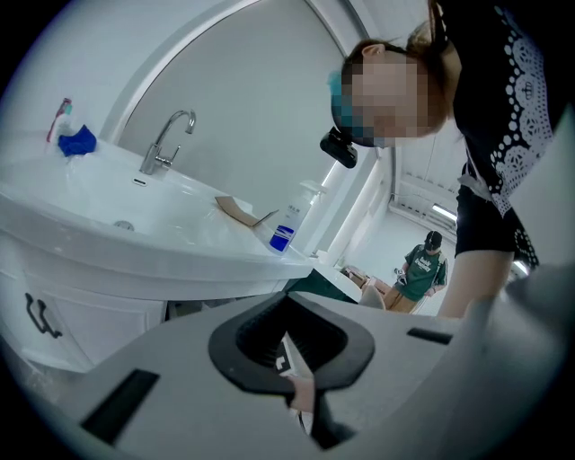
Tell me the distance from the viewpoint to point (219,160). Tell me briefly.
Approximately 0.707 m.
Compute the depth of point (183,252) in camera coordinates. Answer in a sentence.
I'd estimate 0.155 m.
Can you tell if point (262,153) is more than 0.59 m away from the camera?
yes
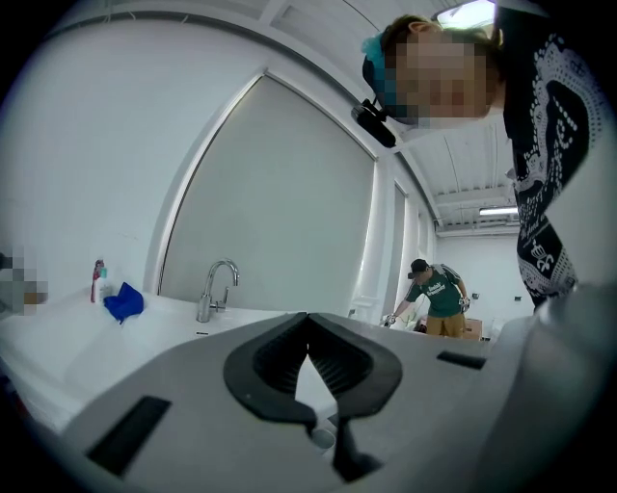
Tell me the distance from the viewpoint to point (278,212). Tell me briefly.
Approximately 0.916 m.
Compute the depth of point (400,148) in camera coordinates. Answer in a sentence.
I'd estimate 1.535 m.
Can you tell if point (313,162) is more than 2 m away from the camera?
no
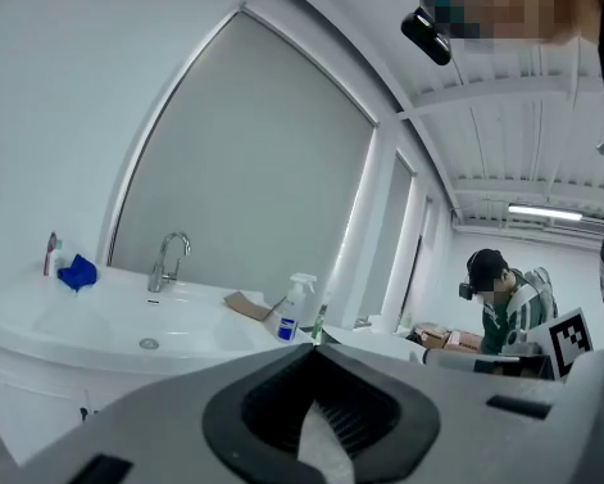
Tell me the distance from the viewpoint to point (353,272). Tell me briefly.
Approximately 1.617 m.
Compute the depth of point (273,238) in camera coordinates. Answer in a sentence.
I'd estimate 1.281 m.
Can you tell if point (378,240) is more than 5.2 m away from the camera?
no
